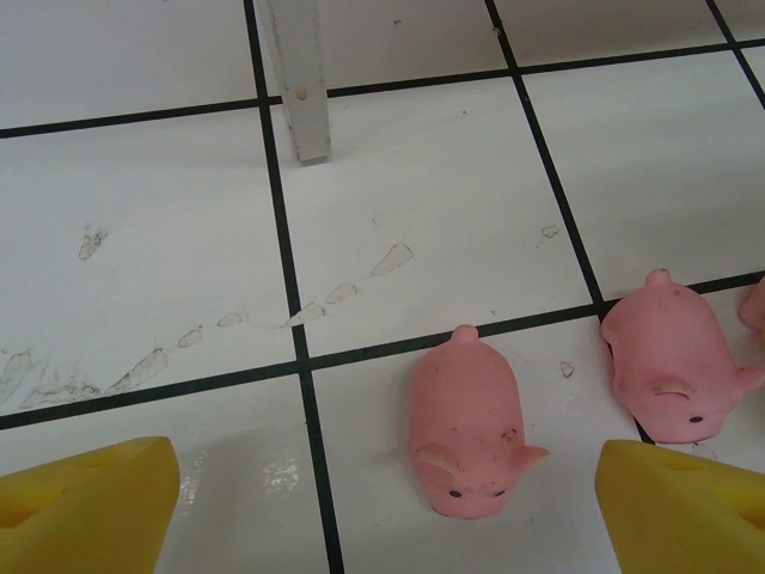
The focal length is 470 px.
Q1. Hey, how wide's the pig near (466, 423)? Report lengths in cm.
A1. Somewhere near 3.2 centimetres.

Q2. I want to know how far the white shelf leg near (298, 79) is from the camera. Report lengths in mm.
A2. 129 millimetres, roughly.

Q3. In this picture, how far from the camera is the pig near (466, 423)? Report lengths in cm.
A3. That's 11.9 centimetres.

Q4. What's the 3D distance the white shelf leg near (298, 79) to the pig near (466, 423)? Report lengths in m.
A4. Estimated: 0.102 metres.

